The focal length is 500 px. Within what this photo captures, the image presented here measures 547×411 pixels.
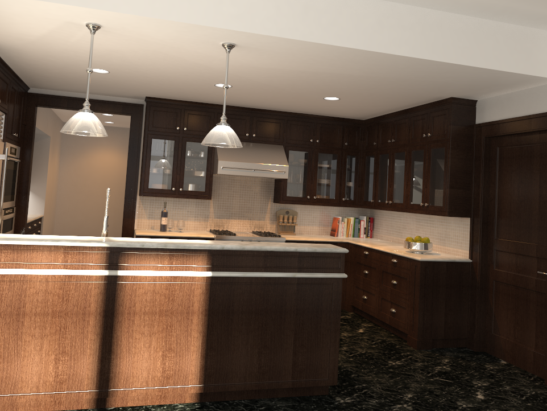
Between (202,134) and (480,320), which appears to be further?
(202,134)

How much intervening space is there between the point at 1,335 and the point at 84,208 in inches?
270

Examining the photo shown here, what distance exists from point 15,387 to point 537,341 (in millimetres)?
4211

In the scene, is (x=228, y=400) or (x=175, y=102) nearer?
(x=228, y=400)

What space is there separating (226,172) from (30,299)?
11.0 feet

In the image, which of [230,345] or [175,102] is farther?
[175,102]

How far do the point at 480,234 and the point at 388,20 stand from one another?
8.47 feet

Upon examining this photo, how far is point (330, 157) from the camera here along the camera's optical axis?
23.0 feet

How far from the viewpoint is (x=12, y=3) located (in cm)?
311

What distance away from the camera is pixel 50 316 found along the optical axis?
10.6ft

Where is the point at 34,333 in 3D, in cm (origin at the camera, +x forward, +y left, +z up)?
(321, 149, -80)

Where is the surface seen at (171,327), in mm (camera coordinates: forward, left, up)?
(3462, 688, -817)

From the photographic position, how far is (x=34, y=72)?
518 centimetres

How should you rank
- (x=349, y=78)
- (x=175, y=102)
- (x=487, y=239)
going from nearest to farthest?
(x=349, y=78) < (x=487, y=239) < (x=175, y=102)

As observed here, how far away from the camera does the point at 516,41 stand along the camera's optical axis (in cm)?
411

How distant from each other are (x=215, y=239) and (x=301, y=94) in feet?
6.77

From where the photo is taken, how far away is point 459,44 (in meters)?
3.95

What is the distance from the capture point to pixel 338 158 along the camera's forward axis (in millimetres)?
7028

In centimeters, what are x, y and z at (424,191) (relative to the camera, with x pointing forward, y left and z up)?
(567, -170, 16)

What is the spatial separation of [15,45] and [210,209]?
3316mm

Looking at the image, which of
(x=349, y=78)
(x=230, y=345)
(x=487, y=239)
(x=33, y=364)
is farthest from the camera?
(x=487, y=239)

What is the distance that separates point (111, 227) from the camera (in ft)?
32.3

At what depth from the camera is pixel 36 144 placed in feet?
26.1
